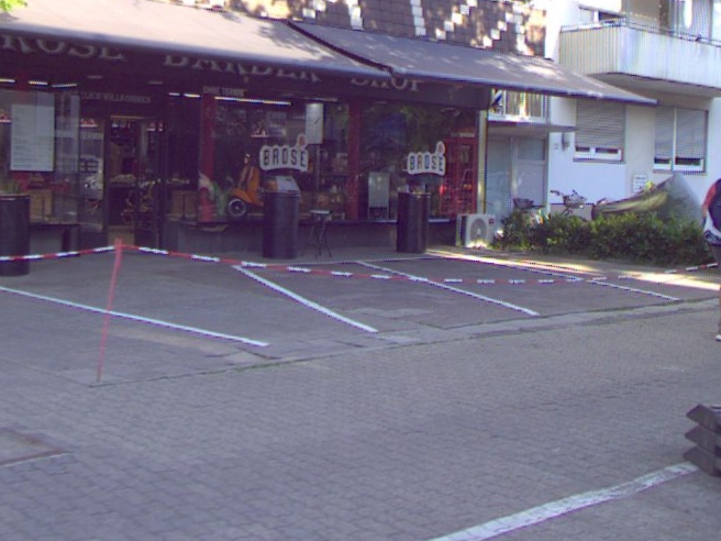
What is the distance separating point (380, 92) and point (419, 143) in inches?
143

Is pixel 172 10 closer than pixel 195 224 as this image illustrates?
Yes

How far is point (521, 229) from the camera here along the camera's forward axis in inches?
803

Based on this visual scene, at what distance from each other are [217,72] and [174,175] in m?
3.72

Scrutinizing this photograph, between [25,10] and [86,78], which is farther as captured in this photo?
[86,78]

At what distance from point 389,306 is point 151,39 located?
12.1ft

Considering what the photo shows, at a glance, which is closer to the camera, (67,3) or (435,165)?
(67,3)

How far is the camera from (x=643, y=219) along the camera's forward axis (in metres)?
18.6

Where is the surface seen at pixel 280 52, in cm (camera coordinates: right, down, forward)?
(-93, -245, 1256)

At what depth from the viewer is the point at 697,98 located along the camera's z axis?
2699cm

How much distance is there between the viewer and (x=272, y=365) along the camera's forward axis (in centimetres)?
798

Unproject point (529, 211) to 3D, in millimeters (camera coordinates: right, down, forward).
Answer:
(3076, -1052, 20373)

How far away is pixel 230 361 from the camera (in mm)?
8110

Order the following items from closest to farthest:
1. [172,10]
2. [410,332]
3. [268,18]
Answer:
[410,332] → [172,10] → [268,18]

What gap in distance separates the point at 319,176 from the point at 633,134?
7616mm

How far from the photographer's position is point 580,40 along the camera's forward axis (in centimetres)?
2267

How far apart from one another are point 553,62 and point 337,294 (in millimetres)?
8414

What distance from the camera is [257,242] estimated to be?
1763cm

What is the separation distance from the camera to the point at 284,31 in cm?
1420

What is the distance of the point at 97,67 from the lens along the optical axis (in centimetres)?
1463

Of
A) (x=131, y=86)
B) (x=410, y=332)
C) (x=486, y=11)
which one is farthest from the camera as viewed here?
(x=486, y=11)

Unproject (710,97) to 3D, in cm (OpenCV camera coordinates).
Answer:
(856, -411, 2743)

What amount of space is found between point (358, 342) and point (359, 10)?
885 cm
